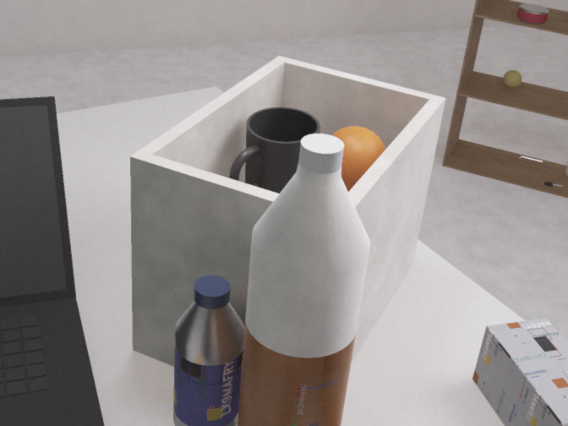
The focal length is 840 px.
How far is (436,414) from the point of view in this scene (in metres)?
0.808

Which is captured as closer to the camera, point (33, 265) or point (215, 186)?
point (215, 186)

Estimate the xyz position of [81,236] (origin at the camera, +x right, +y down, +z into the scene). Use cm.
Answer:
(-24.3, 2.8, 101.7)

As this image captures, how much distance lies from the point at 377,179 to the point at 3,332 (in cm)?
40.1

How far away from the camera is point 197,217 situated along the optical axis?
0.735 m

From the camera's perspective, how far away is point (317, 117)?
0.972m

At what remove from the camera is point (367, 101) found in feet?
3.069

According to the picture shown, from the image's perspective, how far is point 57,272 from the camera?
89.0 centimetres

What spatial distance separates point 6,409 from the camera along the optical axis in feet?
2.467

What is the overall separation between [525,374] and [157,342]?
0.349 meters

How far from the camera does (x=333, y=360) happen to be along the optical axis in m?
0.639

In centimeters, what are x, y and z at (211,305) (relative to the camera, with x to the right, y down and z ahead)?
(-5.9, 7.6, 69.4)

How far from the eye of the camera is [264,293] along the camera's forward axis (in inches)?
24.16

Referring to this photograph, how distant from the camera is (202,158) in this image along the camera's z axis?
837 mm

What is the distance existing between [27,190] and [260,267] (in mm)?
375

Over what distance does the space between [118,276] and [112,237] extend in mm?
80

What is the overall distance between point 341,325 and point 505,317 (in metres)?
0.386

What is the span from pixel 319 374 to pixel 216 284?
122 mm

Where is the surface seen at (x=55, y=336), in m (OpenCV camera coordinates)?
(-0.227, 0.123, 0.840)
